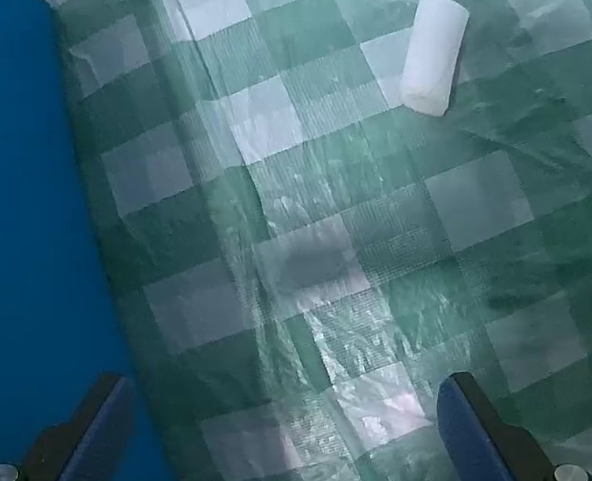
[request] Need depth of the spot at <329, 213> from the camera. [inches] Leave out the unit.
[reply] 7.2
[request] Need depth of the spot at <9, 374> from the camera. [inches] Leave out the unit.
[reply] 4.4
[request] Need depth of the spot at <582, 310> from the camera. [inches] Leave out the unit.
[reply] 6.7
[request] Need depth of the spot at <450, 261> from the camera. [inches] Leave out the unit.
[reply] 7.0
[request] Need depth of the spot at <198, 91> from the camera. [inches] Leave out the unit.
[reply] 7.6
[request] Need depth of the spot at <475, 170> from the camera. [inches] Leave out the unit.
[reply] 7.0
